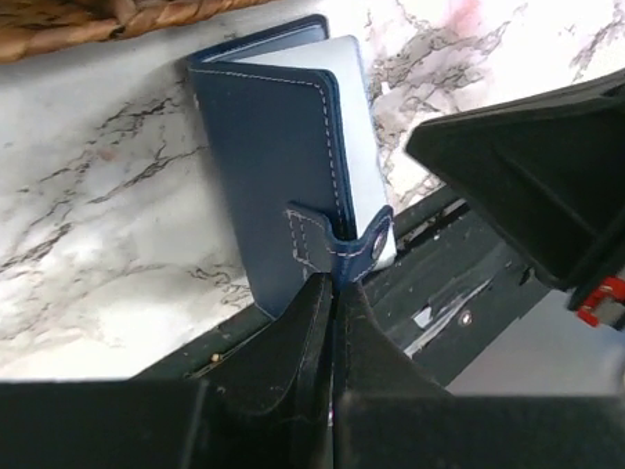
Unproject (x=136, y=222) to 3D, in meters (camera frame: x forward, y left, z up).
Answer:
(0.213, 0.067, 0.005)

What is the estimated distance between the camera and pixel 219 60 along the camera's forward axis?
0.205 meters

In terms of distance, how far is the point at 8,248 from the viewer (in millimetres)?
188

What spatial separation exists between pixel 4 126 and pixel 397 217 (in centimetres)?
20.1

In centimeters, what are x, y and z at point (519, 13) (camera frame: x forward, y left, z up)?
(33.3, -13.2, 14.1)

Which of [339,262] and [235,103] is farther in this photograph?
[235,103]

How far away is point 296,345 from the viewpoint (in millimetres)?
96

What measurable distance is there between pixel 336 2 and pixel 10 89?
0.139m

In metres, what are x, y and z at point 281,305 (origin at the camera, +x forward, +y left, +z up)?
(0.221, 0.012, -0.028)

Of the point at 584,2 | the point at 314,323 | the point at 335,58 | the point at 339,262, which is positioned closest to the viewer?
the point at 314,323

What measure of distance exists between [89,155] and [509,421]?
191 millimetres

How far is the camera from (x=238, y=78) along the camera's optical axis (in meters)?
0.177

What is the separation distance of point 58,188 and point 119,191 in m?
0.021

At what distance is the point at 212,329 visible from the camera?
25.0 cm

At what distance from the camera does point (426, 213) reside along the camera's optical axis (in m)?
0.330

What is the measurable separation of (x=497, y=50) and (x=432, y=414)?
0.340 meters

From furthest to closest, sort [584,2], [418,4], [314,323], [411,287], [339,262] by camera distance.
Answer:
[584,2], [411,287], [418,4], [339,262], [314,323]

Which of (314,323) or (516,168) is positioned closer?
(314,323)

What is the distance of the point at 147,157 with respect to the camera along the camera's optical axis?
0.209m

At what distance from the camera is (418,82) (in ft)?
0.957

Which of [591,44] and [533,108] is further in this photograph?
[591,44]

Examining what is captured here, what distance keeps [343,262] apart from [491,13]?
24.3 centimetres

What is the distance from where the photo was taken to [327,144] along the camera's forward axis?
15.2cm
